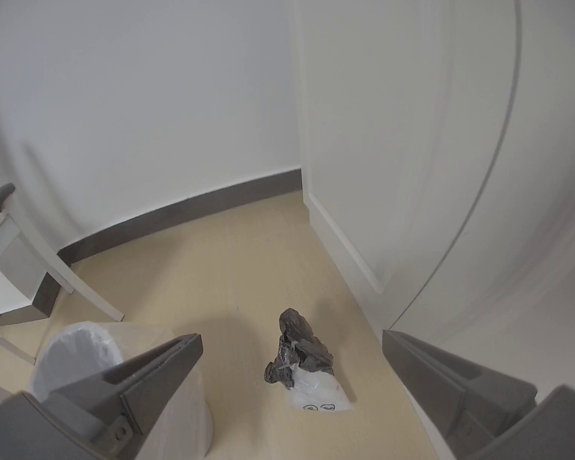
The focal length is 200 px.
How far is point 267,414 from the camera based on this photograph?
0.854ft

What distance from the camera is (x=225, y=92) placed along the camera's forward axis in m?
0.489

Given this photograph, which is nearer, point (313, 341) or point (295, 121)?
point (313, 341)

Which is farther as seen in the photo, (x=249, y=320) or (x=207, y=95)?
(x=207, y=95)

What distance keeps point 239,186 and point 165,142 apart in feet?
0.952

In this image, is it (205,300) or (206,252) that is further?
(206,252)

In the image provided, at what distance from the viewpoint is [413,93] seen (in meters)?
0.126

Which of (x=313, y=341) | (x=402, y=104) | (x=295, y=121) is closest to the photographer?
(x=402, y=104)

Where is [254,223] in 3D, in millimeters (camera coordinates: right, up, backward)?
(-111, 22, -654)

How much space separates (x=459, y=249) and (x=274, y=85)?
621 mm

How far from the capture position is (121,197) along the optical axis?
1.841 ft

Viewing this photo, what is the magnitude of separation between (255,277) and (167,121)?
0.522m

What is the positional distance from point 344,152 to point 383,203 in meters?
0.102

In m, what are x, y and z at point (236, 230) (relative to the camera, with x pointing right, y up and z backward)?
(-0.167, -0.001, -0.639)

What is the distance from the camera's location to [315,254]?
52.9 cm

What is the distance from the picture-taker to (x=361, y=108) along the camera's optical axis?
19.7cm

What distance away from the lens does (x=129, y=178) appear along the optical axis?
538mm

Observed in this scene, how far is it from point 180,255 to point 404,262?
61.1 cm

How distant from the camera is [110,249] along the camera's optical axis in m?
0.646

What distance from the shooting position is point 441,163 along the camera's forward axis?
0.414 ft

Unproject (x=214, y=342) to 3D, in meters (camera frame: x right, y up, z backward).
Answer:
(-0.159, -0.241, -0.371)

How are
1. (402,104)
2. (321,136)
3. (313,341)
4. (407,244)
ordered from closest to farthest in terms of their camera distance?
1. (402,104)
2. (407,244)
3. (313,341)
4. (321,136)

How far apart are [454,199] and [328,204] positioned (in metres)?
0.271
